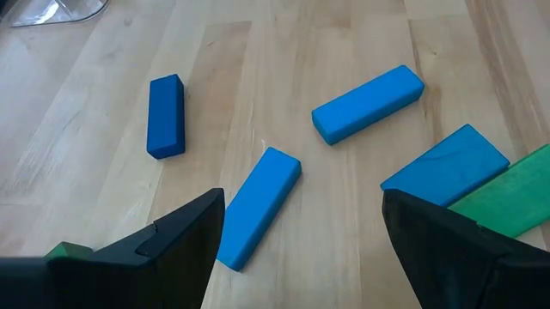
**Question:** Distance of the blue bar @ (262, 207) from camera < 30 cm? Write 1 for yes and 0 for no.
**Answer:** 1

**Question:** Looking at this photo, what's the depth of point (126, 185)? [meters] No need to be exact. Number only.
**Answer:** 0.21

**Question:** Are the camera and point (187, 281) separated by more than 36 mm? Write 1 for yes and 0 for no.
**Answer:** 1

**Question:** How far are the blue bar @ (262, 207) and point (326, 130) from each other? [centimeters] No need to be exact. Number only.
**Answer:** 7

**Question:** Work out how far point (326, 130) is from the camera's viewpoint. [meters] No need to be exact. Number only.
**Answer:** 0.18

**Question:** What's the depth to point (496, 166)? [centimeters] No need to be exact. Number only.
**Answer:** 15

